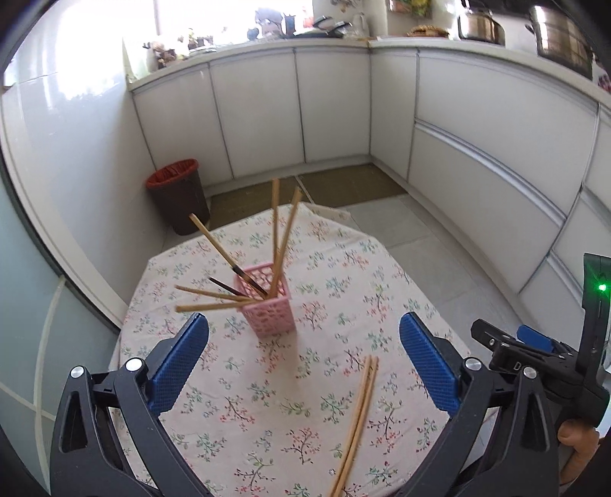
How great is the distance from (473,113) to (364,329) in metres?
0.74

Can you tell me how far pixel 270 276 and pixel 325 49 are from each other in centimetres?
112.6

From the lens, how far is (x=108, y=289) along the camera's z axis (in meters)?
0.39

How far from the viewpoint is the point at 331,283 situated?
1.465ft

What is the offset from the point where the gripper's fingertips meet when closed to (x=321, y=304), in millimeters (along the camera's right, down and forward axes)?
(28, 62, 282)

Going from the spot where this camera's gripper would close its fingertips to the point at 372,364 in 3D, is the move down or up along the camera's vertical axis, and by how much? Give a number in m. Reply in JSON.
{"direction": "down", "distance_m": 0.141}

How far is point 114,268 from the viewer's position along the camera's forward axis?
567 millimetres

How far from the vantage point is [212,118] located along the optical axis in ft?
3.10

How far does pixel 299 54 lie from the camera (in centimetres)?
82.9

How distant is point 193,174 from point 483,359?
1268 millimetres

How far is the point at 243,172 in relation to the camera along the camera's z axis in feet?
3.94

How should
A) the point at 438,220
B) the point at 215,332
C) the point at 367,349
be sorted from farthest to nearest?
1. the point at 438,220
2. the point at 215,332
3. the point at 367,349

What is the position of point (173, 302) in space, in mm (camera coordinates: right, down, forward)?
(-281, 111, 437)

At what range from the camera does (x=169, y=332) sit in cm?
38.5

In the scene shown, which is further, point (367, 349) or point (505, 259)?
point (505, 259)

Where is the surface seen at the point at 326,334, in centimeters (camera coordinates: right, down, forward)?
(3.4, 13.8, 37.1)

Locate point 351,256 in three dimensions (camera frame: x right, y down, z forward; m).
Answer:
(0.097, 0.012, 0.492)

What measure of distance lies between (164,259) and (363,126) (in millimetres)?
1200

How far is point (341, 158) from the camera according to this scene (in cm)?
130.8

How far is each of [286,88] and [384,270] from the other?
0.99 meters

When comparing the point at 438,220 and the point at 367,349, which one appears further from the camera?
the point at 438,220

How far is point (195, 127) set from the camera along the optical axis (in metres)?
0.95

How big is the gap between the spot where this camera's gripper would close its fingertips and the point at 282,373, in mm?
253

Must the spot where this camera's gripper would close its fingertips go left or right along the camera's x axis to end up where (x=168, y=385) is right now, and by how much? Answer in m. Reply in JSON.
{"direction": "left", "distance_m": 0.052}

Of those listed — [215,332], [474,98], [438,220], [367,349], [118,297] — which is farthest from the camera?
[438,220]

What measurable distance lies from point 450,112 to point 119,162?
1.25m

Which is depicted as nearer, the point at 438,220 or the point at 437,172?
the point at 437,172
